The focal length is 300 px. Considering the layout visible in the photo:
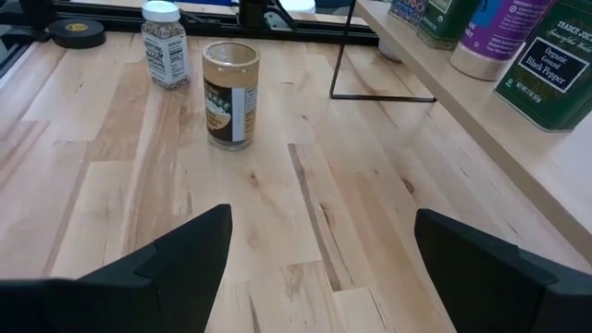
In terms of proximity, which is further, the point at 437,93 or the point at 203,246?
the point at 437,93

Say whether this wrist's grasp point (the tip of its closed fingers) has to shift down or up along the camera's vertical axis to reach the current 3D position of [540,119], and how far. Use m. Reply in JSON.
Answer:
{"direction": "up", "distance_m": 0.054}

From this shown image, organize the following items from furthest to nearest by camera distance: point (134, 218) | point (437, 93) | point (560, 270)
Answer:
point (134, 218)
point (437, 93)
point (560, 270)

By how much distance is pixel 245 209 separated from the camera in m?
0.31

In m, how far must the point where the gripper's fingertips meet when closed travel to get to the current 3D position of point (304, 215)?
0.21

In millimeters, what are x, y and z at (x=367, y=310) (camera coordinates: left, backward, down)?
(-60, -253, 121)

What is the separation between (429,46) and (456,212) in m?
0.19

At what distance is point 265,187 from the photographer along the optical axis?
33.4 centimetres

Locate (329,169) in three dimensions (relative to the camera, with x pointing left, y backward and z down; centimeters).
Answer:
(-4.0, -37.0, 0.2)

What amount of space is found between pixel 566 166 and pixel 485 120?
5.5 cm

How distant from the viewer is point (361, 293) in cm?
26.3

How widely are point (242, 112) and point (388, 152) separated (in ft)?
0.68

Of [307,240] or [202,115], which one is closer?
[307,240]

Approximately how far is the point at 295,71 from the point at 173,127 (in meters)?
0.25

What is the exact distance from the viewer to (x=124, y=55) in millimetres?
488

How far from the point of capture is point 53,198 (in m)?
0.28

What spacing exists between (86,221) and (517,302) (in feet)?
1.04

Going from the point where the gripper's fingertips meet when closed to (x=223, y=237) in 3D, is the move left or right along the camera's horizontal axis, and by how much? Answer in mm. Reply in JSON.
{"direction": "left", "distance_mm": 34}

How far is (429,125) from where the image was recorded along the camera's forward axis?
0.48m

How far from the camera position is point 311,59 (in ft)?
1.91

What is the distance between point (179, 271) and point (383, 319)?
0.757 ft

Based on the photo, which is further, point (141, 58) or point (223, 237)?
point (141, 58)

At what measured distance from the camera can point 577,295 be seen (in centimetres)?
5.3

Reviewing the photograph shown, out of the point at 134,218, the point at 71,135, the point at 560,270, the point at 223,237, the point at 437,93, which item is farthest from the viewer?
the point at 71,135

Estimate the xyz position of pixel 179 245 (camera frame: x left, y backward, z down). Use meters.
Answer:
(0.029, -0.073, 0.019)

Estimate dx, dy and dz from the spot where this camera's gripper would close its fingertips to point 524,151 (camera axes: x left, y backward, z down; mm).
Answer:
(-138, -85, -30)

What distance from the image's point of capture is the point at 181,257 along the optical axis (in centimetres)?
6.9
